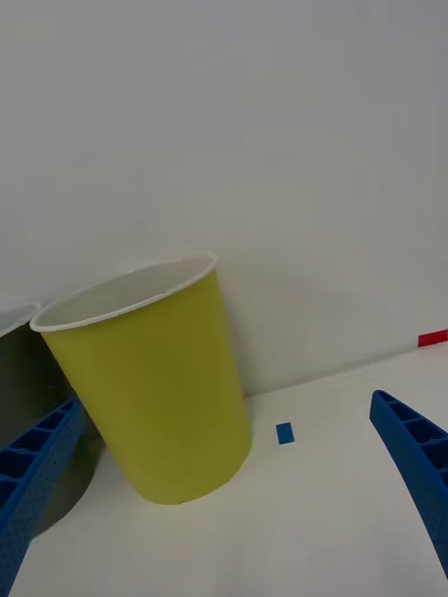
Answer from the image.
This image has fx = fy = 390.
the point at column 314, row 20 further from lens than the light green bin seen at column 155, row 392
Yes.
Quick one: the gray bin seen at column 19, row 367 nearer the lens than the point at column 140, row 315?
No.
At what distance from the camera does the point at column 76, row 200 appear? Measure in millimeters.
Maybe 482 mm.
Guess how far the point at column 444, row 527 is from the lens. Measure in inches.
Roughly 3.7 in from the viewpoint.
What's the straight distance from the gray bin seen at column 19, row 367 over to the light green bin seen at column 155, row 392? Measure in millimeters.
Just about 154 mm.
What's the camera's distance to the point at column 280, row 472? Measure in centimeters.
I'd estimate 42.1 cm.
